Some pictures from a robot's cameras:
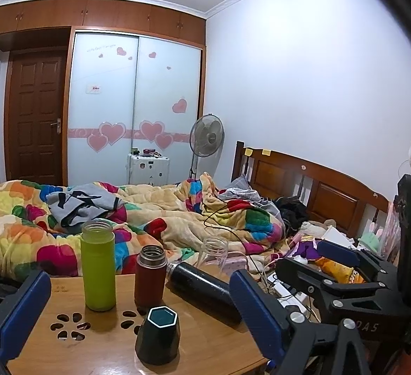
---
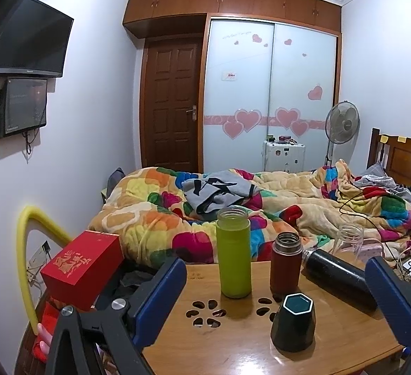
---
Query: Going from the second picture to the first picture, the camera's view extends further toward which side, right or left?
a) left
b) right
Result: b) right
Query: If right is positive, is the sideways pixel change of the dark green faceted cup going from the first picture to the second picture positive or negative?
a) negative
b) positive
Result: b) positive
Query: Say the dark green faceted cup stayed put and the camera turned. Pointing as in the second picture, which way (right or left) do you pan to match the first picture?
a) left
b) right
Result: b) right
